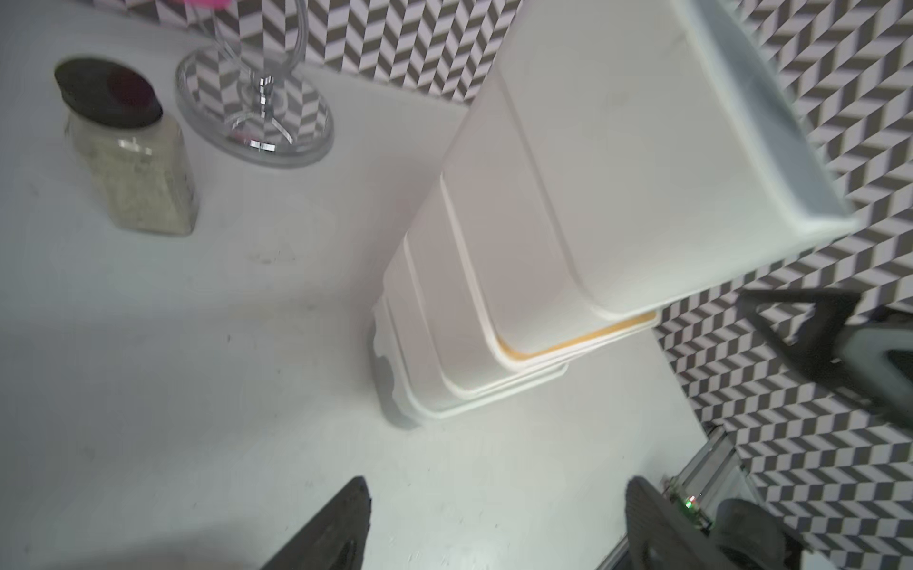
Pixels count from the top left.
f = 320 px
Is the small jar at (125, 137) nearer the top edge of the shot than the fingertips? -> yes
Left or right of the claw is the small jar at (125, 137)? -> left
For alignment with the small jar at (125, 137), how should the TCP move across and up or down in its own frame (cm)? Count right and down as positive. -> [-23.1, -8.3]
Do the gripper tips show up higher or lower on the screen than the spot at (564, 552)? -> higher
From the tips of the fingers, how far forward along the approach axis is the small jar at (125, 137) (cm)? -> 17.0
